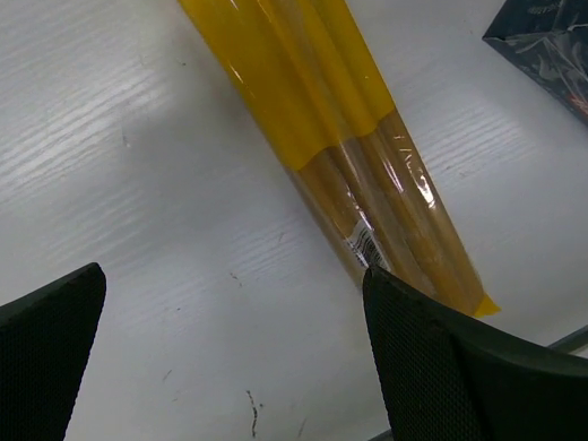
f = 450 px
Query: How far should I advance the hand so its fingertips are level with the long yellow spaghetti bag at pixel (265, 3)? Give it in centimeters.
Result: about 12 centimeters
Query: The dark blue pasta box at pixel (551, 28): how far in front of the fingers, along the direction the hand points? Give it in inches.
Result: about 5 inches
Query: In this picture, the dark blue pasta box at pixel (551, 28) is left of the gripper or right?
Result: right
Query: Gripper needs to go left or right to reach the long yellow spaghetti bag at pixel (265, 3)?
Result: right
